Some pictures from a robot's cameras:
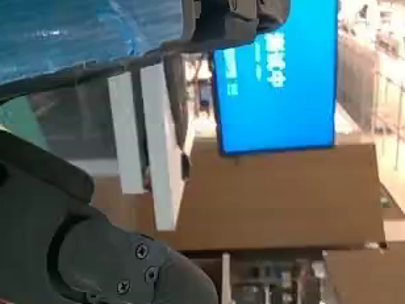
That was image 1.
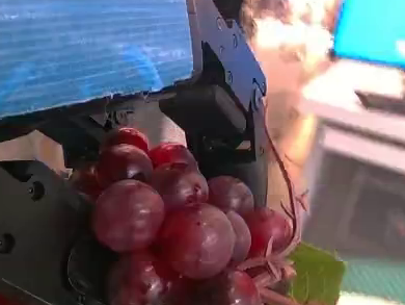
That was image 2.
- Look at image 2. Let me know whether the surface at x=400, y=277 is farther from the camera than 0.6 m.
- nope
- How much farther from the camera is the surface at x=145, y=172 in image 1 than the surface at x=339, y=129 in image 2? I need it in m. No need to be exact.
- 0.3 m
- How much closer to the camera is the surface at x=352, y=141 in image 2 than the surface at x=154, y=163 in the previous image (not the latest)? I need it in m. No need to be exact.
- 0.2 m
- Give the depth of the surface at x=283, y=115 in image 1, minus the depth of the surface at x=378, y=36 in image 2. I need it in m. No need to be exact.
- 0.3 m
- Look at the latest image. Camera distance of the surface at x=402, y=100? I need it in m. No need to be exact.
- 1.4 m
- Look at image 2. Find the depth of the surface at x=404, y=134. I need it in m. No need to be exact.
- 1.2 m
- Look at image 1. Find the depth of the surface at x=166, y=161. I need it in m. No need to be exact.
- 1.5 m
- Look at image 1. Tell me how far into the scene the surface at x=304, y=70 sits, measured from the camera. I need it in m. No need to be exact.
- 1.5 m
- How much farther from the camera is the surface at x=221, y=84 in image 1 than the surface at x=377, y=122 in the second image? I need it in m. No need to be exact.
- 0.3 m
